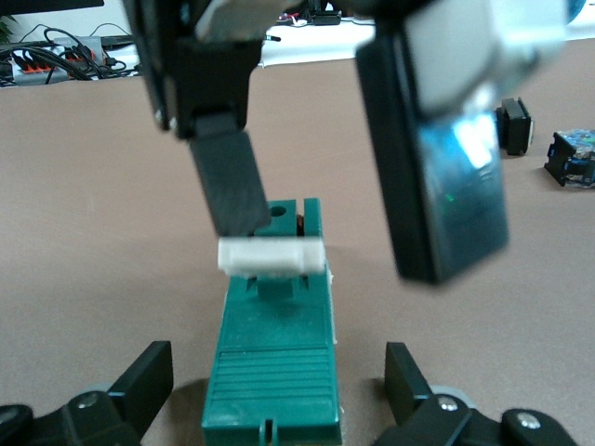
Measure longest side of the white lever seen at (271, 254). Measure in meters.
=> 0.038 meters.
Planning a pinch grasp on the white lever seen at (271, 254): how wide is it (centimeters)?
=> 1.4 centimeters.
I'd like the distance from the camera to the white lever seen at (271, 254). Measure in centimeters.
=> 12.3 centimeters.
